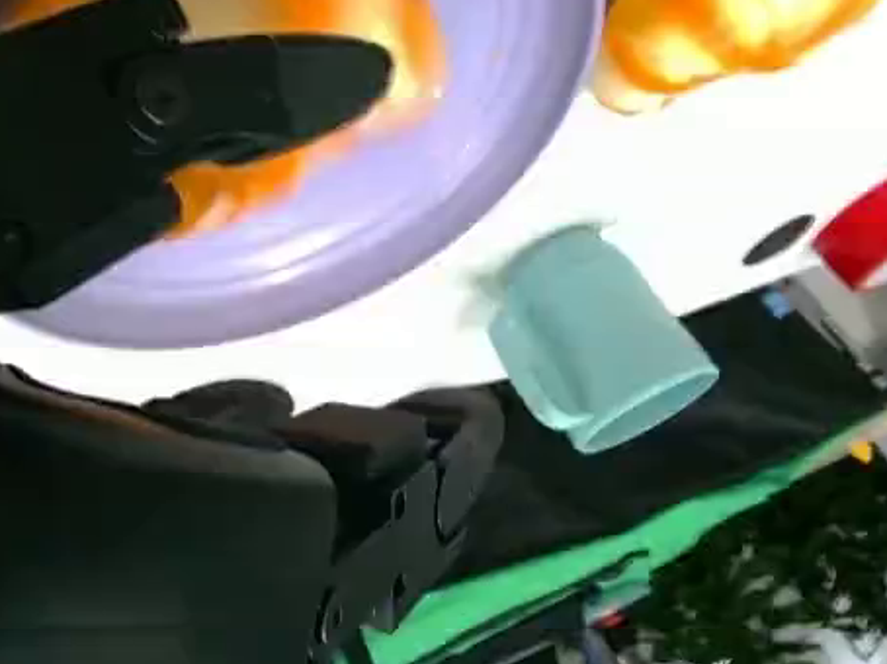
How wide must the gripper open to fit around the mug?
My estimate is 11.5 cm.
